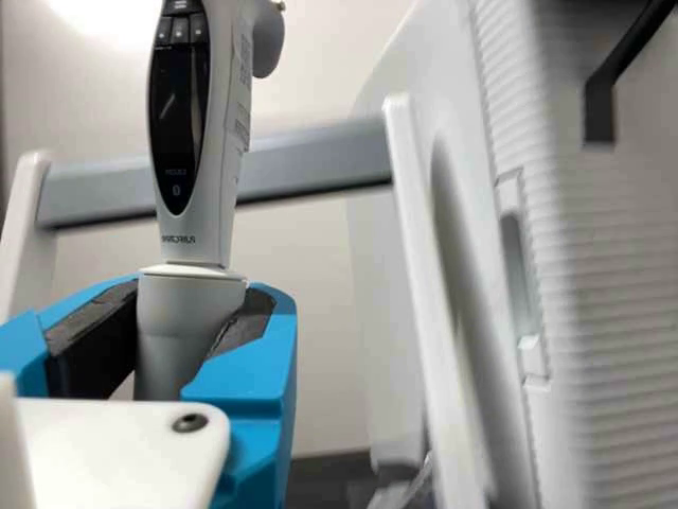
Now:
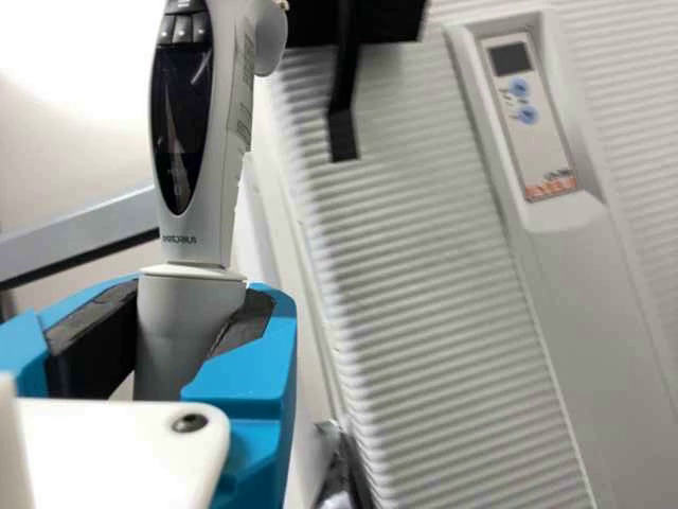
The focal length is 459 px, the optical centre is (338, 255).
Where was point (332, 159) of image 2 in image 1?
[584, 139]
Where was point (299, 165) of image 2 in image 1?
[541, 143]
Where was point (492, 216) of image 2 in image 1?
out of view
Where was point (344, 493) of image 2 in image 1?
out of view
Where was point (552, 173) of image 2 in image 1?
out of view
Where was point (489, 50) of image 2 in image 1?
out of view
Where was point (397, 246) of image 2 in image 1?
[651, 262]
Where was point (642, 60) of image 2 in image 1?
out of view
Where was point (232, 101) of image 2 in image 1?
moved
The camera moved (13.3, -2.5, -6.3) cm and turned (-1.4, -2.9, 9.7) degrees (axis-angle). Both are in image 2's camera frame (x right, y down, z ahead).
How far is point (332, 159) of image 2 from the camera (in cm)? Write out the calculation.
Match in image 1: (584, 139)
Lens distortion: small
Corrected for the turn = (584, 139) rotated by (1.4, 2.9, -9.7) degrees = (592, 80)
Disparity in x = 592 - 332 = 260 px
Pixels from centre = 592 - 338 = 254 px
Depth = (focal length · move right - pixels from centre · move ahead) / disparity = (459 · 13.3 - 254 · (-6.3)) / 260 = (6104.7 - (-1600.2)) / 260 = 7704.9 / 260 = 29.6 cm
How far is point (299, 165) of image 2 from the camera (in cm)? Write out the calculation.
Match in image 1: (541, 143)
Lens distortion: small
Corrected for the turn = (541, 143) rotated by (1.4, 2.9, -9.7) degrees = (547, 93)
Disparity in x = 547 - 299 = 248 px
Pixels from centre = 547 - 338 = 209 px
Depth = (focal length · move right - pixels from centre · move ahead) / disparity = (459 · 13.3 - 209 · (-6.3)) / 248 = (6104.7 - (-1316.7)) / 248 = 7421.4 / 248 = 29.9 cm
